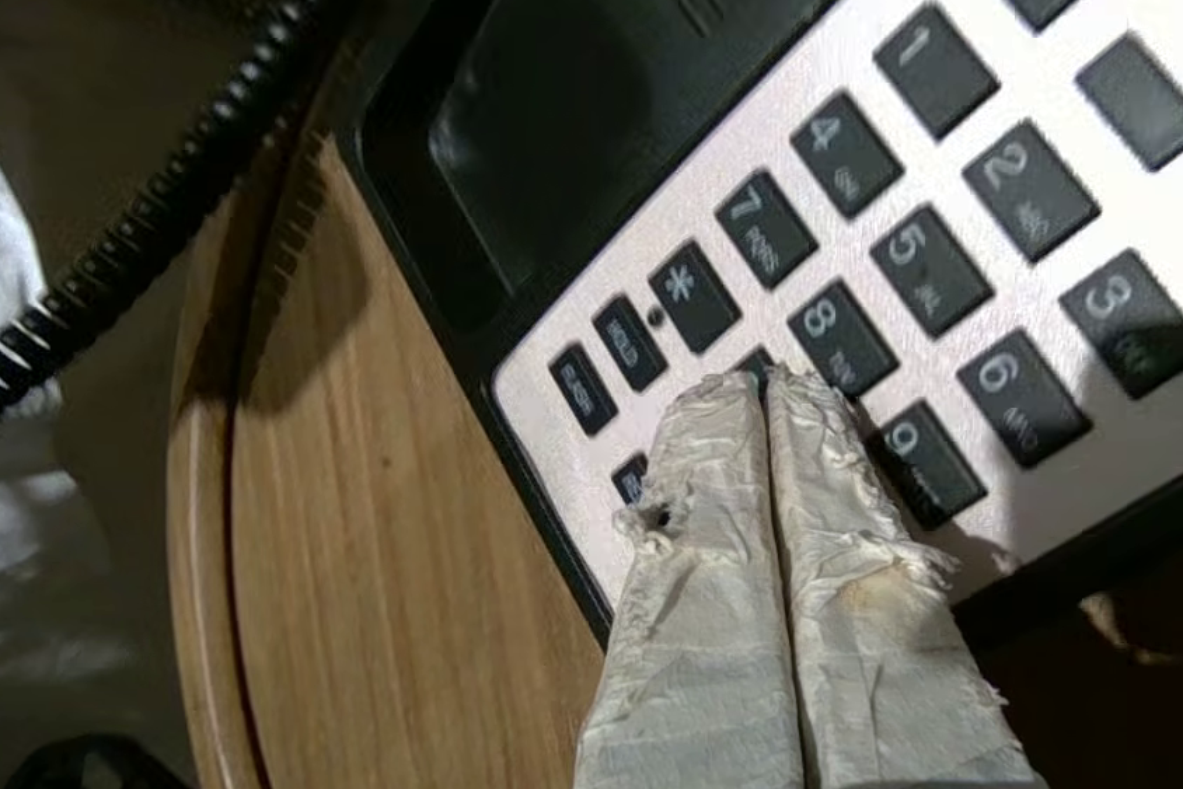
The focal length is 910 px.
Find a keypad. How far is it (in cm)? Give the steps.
Position in the image: (756, 216)
Opposite edges: (737, 188), (793, 269)
Apparent span = √((793 - 737)² + (269 - 188)²) = 98 px
Physical span ≈ 1.5 cm
Distance = focal length · physical span / apparent span = 910 · 1.5 / 98 = 13.9 cm
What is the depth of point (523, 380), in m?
0.158
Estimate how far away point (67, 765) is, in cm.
46.6
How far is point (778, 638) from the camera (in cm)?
8.4
